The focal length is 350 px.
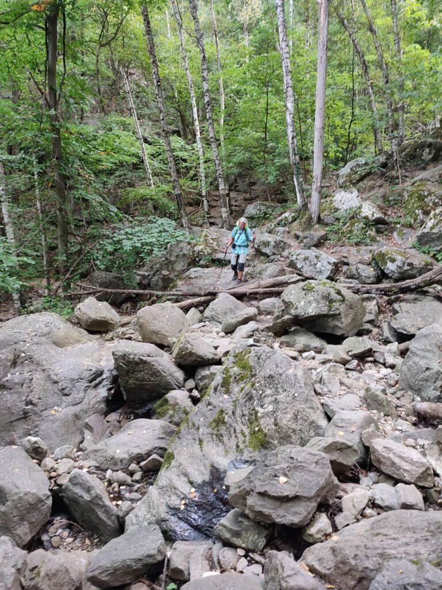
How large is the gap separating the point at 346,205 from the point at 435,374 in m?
9.40

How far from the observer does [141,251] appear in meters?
11.1

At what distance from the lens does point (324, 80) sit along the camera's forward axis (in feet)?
38.1

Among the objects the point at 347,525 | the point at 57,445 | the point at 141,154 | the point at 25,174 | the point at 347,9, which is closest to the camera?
the point at 347,525

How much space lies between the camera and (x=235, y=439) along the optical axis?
4035mm

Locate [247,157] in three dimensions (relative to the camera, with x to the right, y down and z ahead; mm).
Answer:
(1251, -6587, 16766)

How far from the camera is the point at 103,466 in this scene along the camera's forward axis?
4.34 metres

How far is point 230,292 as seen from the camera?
8.93m

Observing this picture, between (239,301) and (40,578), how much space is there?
6.51 metres

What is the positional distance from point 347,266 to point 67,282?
8140 millimetres

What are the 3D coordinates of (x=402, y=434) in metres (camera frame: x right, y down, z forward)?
(1.91, 1.46, 3.70)

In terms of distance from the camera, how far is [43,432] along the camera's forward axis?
5031mm

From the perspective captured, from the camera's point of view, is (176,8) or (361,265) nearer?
(361,265)

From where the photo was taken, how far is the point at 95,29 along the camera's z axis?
17234 mm

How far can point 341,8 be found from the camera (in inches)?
682

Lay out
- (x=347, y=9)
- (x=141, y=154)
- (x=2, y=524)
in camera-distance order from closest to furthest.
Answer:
(x=2, y=524) → (x=141, y=154) → (x=347, y=9)

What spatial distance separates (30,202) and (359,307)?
1136cm

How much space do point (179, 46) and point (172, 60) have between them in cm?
85

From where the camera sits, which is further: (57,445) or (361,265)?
(361,265)

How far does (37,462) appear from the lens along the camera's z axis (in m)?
4.45

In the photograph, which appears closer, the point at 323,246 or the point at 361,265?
the point at 361,265

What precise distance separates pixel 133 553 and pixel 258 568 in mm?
1048

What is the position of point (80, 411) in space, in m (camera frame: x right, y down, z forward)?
(-2.14, 1.77, 5.32)
